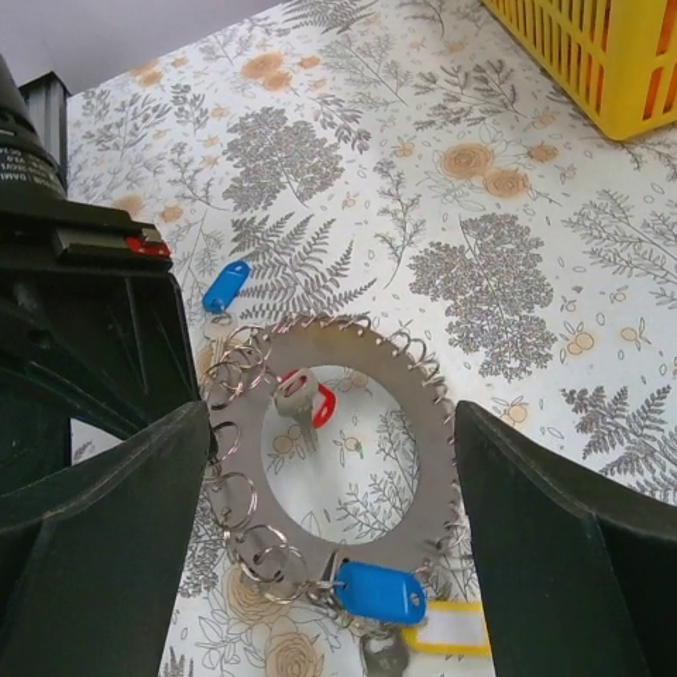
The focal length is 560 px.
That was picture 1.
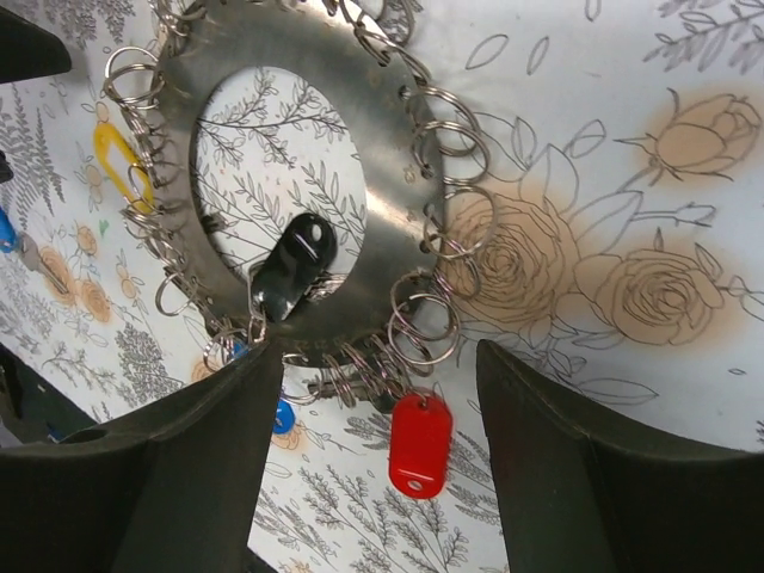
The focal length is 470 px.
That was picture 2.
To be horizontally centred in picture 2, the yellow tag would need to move right.
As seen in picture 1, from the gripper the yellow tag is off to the right.
